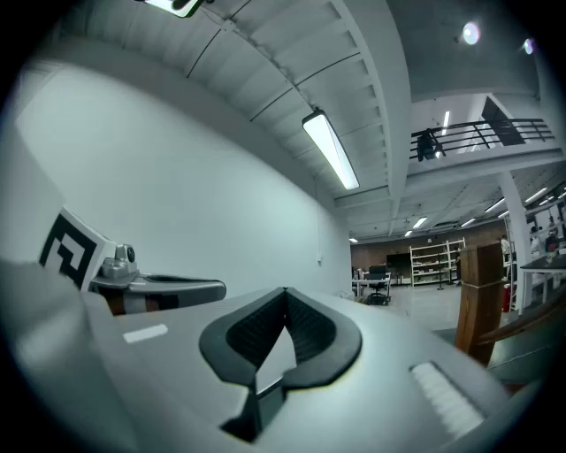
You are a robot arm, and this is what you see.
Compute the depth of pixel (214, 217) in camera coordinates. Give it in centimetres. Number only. 76.2
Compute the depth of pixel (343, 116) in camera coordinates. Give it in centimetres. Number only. 106.9
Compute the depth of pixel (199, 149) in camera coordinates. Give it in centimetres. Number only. 72.4
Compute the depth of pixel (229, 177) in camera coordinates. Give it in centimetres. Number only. 88.7
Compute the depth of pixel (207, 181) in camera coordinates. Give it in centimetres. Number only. 75.5
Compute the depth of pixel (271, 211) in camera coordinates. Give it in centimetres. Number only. 116.5
